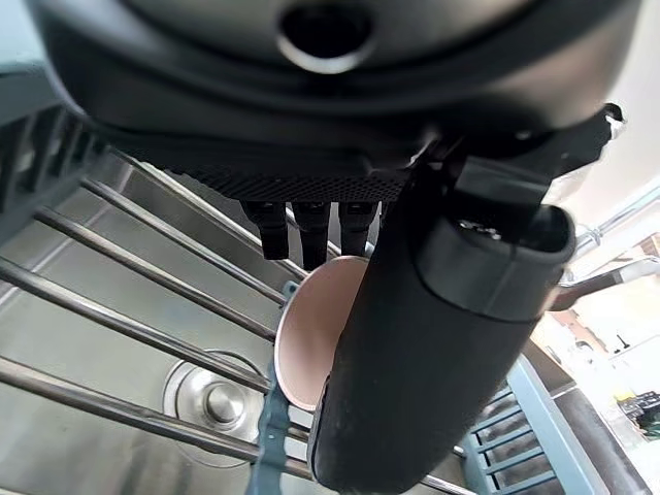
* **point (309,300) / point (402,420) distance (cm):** 8.4
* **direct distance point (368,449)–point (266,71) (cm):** 9.1
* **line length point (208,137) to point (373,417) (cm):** 7.3
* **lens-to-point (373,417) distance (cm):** 7.9
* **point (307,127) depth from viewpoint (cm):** 5.1
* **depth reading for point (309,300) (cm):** 15.3
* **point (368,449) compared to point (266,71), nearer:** point (266,71)
